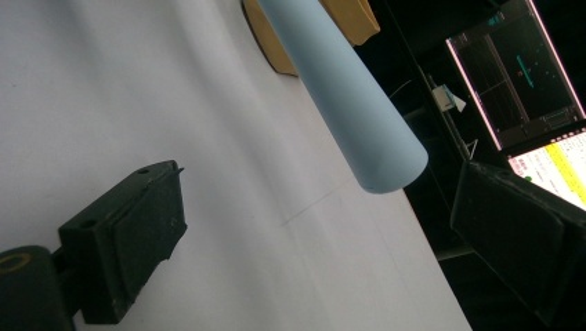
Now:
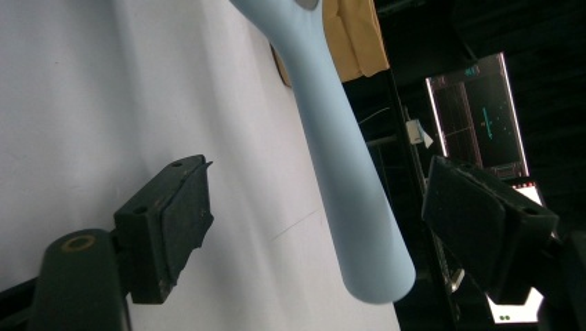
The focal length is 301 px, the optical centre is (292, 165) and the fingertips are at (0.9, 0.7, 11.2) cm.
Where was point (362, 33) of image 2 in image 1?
[340, 1]
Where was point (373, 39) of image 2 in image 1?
[353, 3]
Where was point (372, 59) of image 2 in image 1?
[359, 25]
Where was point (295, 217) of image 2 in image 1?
[319, 191]
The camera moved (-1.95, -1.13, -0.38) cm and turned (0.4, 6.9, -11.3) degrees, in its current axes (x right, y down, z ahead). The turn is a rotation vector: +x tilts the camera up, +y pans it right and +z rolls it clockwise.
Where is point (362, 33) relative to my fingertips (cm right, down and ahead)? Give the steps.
Match in image 1: (340, 1)
Lens distortion: small
Without the rotation = (340, 1) rotated by (-0.4, -6.9, 11.3) degrees = (334, 15)
Disparity in x = 334 − 362 = -28 px
Pixels from centre = 334 − 292 = 42 px
Depth = (focal length × move right − pixels from centre × move ahead) / disparity = (301 × (-1.95) − 42 × (-0.38)) / (-28) = (-586.95 − (-15.96)) / (-28) = -570.99 / (-28) = 20.4 cm
Right of the camera = (x − centre x) × depth / focal length = (362 − 292) × 20.4 / 301 = 4.7 cm
Down from the camera = (y − centre y) × depth / focal length = (33 − 165) × 20.4 / 301 = -8.9 cm
Offset = (right, down, depth) − fingertips = (4.7, -8.9, 20.4) − (0.9, 0.7, 11.2) = (3.8, -9.6, 9.2) cm
If I closed now, would that point be between the fingertips? no
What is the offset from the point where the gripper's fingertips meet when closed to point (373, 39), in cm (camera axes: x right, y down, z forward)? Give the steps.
Match in image 1: (353, 3)
Lens distortion: small
Without the rotation = (353, 3) rotated by (-0.4, -6.9, 11.3) degrees = (345, 20)
Disparity in x = 345 − 373 = -28 px
Pixels from centre = 345 − 292 = 53 px
Depth = (focal length × move right − pixels from centre × move ahead) / disparity = (301 × (-1.95) − 53 × (-0.38)) / (-28) = (-586.95 − (-20.14)) / (-28) = -566.81 / (-28) = 20.2 cm
Right of the camera = (x − centre x) × depth / focal length = (373 − 292) × 20.2 / 301 = 5.4 cm
Down from the camera = (y − centre y) × depth / focal length = (39 − 165) × 20.2 / 301 = -8.5 cm
Offset = (right, down, depth) − fingertips = (5.4, -8.5, 20.2) − (0.9, 0.7, 11.2) = (4.5, -9.2, 9.0) cm
If I closed now, would that point be between the fingertips? no
